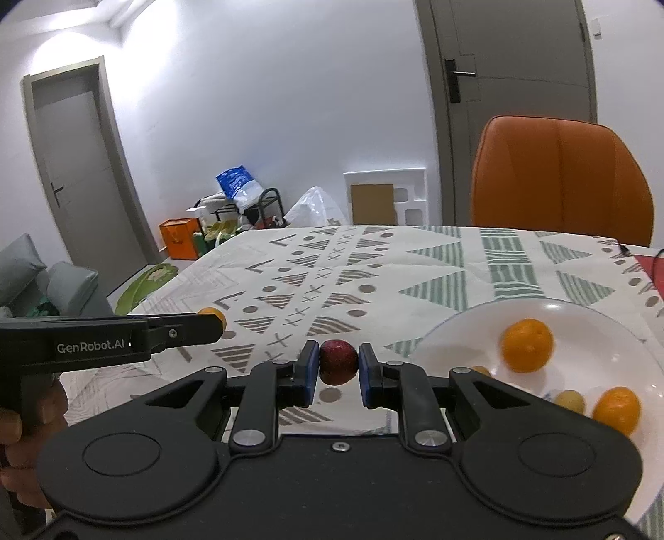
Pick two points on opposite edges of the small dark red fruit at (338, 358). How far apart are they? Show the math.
True span: about 1.9 cm
Edges: (338, 339), (338, 385)
Span in pixels = 385 - 339 = 46 px
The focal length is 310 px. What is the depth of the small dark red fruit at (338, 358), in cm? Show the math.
Distance from the camera = focal length * true span / span in pixels = 310 * 1.9 / 46 = 12.8 cm
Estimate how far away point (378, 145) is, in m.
1.556
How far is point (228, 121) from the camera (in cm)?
176.8
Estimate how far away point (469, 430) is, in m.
0.066
